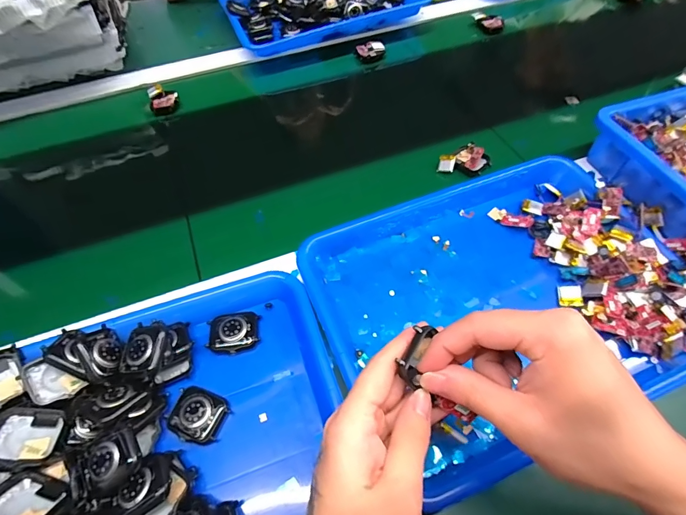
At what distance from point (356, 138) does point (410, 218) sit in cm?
224.8

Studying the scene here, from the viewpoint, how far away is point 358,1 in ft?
2.08

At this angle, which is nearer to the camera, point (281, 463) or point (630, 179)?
point (281, 463)

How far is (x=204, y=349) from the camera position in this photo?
343mm

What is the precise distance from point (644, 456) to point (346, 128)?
249.8 centimetres

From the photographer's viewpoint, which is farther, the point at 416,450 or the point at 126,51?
the point at 126,51

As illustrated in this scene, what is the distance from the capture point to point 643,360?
1.099 feet

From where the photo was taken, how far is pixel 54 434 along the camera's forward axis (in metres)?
0.28

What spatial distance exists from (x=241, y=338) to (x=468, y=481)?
0.692 ft

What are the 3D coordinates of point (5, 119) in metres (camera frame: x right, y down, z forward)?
(-0.537, -0.219, 0.612)

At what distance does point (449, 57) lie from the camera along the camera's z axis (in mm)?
2521

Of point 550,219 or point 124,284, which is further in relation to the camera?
point 124,284

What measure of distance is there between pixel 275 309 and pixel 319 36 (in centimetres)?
48.7

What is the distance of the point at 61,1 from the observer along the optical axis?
49.4cm

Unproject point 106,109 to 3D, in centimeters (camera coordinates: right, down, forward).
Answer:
(-41.5, -26.0, 67.5)

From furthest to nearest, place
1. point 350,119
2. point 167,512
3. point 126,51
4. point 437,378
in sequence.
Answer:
point 350,119 → point 126,51 → point 167,512 → point 437,378

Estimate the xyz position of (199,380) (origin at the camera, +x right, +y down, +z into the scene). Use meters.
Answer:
(-0.122, 0.105, 0.328)

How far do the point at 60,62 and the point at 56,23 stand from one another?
0.07m

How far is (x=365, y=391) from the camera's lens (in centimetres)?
21.0

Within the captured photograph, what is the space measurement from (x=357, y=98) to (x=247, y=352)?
2392 mm

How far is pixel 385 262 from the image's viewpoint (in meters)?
0.39

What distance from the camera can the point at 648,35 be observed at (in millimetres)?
1136

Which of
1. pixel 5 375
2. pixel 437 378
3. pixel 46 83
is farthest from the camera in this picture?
pixel 46 83
